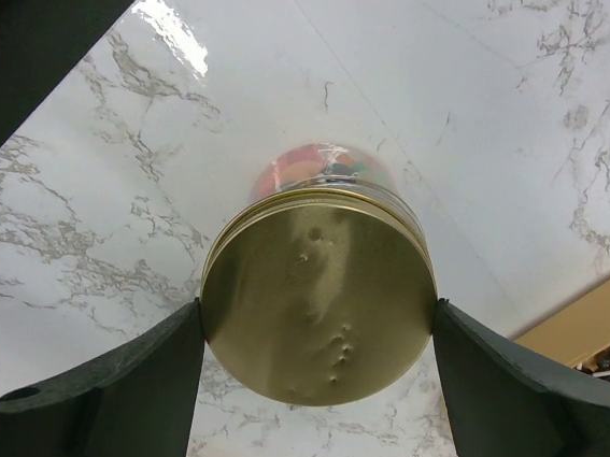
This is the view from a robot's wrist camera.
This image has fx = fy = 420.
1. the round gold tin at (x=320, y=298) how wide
79 mm.
